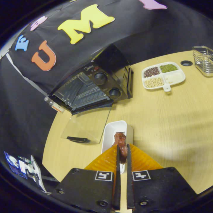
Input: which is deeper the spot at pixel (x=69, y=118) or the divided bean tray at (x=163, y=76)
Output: The spot at pixel (x=69, y=118) lies farther out.
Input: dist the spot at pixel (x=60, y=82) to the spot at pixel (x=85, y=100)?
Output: roughly 16.1 centimeters
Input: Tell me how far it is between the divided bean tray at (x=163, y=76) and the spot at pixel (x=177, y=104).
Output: 13.6 centimeters or so.
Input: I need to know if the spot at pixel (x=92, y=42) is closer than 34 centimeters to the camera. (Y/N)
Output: N
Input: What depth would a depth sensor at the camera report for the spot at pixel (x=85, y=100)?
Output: I'd estimate 44.6 centimeters.
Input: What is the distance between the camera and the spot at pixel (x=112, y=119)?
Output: 32.6 centimeters or so.
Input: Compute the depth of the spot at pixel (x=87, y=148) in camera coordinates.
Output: Around 31.5 centimeters.
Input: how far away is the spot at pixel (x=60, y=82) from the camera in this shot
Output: 32.6 centimeters, roughly.
